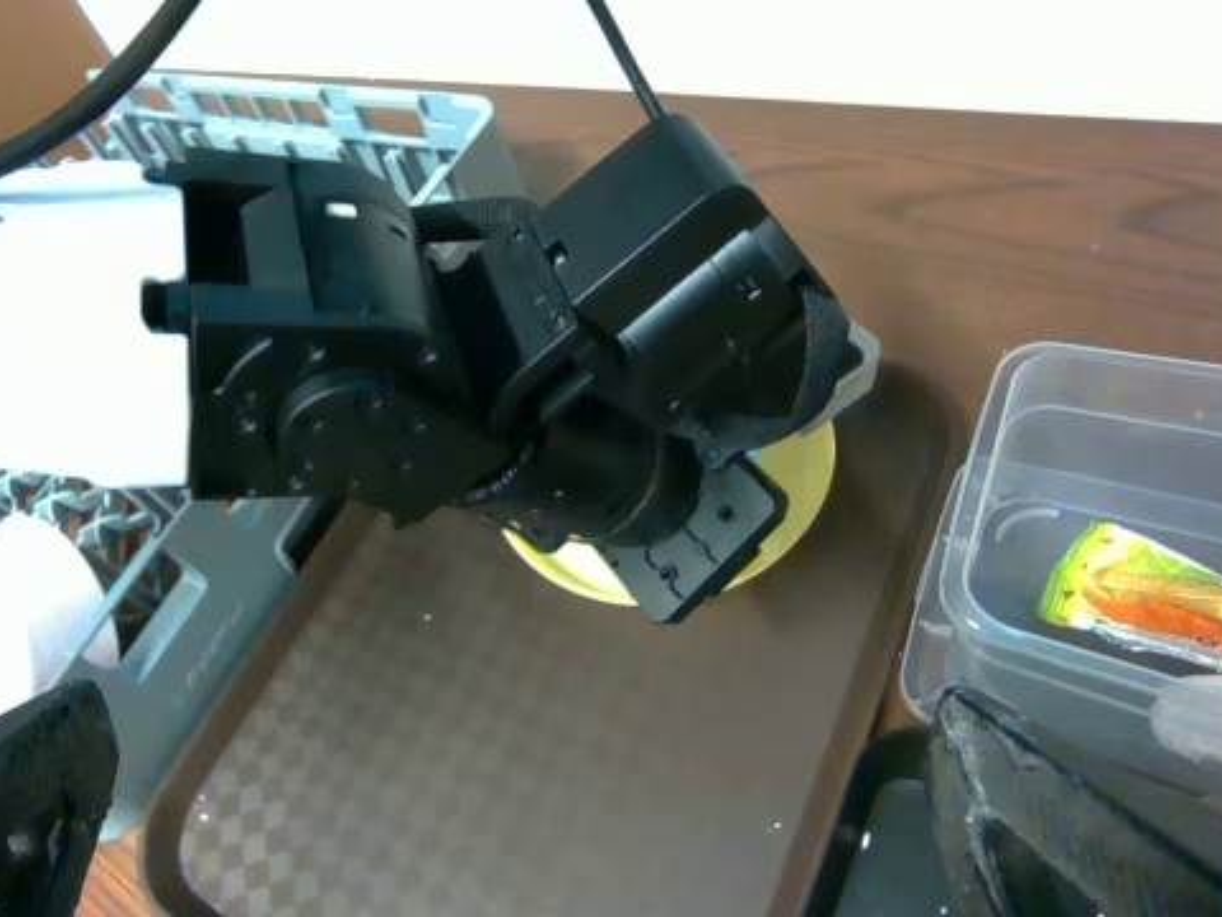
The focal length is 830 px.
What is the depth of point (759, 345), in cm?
21.2
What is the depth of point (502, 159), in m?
0.552
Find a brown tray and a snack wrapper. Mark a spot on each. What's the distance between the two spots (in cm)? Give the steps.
Brown tray: pixel (484, 750), depth: about 39.7 cm
Snack wrapper: pixel (1131, 589), depth: about 33.6 cm
Gap across the image: about 28.1 cm
Depth gap = 39.7 - 33.6 = 6.1 cm
Straight-line distance = sqrt(gap across the image^2 + depth gap^2) = sqrt(28.1^2 + 6.1^2) = 28.8 cm
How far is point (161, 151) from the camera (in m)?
0.745
